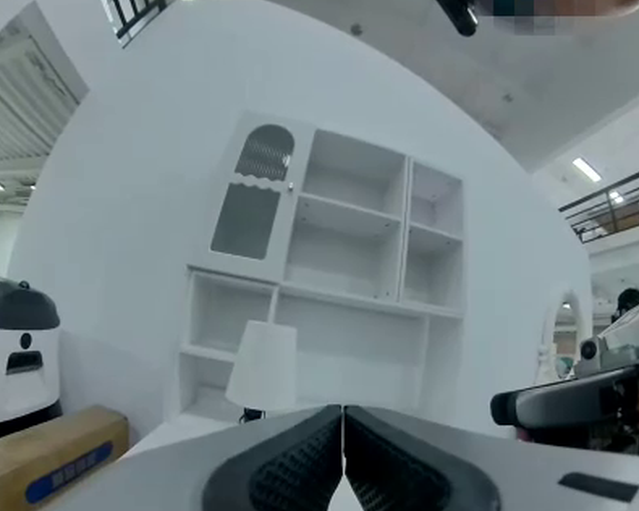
distance the surface at [160, 196] to the lamp near [262, 367]:
98.2 centimeters
the surface at [520, 333] behind the surface at [287, 358] (depth):
63.4 centimeters
closer to viewer the surface at [246, 387] vs the surface at [160, 196]:
The surface at [246, 387]
true distance the surface at [246, 387] to the surface at [411, 472]:
45.8 centimeters
the lamp near [262, 367] z distance from camera:
44.5 centimeters
d(the surface at [287, 358], the surface at [520, 333]):
140.7 centimeters
the surface at [193, 340] to the surface at [528, 375] dist:
175.3 centimeters
more distant: the surface at [528, 375] or the surface at [193, 340]:
The surface at [528, 375]
